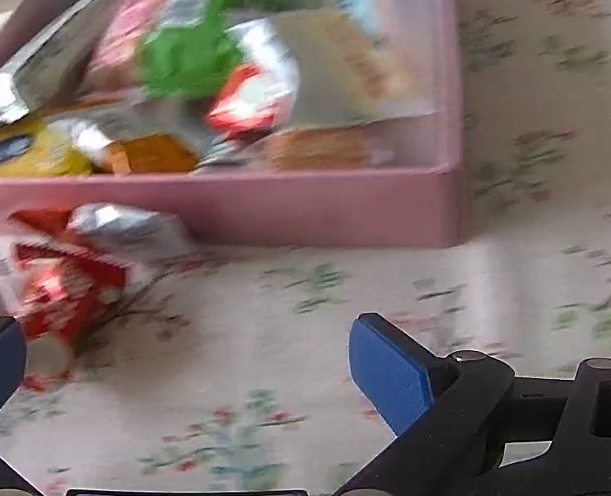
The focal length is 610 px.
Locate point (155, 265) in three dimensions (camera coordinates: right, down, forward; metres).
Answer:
(-0.062, 0.008, 0.252)

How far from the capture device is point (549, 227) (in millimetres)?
220

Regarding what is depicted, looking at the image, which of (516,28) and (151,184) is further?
(516,28)

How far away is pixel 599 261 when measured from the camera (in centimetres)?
20.8

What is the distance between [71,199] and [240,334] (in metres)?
0.088

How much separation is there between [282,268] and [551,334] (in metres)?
0.104

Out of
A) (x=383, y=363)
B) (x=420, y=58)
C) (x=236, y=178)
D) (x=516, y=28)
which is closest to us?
(x=383, y=363)

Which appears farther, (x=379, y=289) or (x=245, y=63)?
(x=245, y=63)

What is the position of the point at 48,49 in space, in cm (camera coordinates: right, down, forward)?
(-13.5, -10.5, 29.6)

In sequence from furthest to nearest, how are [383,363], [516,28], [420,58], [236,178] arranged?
[516,28], [420,58], [236,178], [383,363]

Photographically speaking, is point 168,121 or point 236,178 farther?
point 168,121

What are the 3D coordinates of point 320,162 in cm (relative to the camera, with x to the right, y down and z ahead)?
(0.5, -2.9, 21.1)

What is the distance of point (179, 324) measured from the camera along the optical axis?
0.234 meters

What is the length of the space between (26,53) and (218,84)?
112 millimetres

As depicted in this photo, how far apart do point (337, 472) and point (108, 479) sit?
0.081 m

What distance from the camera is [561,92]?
25.3 cm

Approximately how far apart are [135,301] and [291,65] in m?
0.113

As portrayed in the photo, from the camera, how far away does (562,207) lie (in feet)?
0.734

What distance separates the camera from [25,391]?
0.752 feet

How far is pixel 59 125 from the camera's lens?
25.4cm

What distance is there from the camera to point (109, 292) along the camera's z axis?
0.240 metres

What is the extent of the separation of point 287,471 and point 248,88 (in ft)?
0.505

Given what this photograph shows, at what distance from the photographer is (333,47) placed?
0.786 feet
